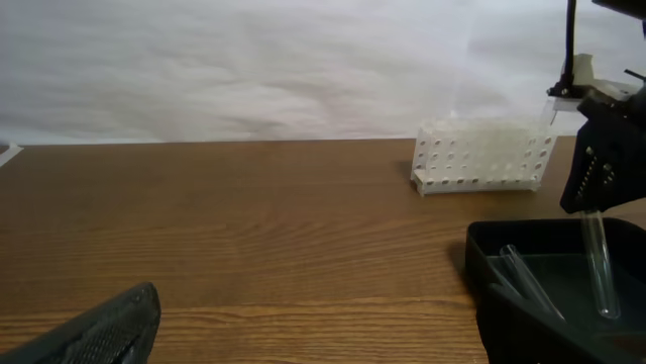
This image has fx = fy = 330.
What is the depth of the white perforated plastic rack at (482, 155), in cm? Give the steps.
Real span ≈ 18.9 cm
Edges: (414, 158), (551, 154)
Span in the image = √((551 − 414)² + (158 − 154)²) = 137 px
Depth = focal length × real span / span in the image = 330 × 18.9 / 137 = 45.5 cm
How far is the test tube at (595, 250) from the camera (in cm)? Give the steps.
Real span ≈ 9.7 cm
Edges: (588, 210), (609, 317)
Span in the image = √((609 − 588)² + (317 − 210)²) = 109 px
Depth = focal length × real span / span in the image = 330 × 9.7 / 109 = 29.4 cm
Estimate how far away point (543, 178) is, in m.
0.508
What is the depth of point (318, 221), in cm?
41.5
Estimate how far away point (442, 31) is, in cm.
54.6
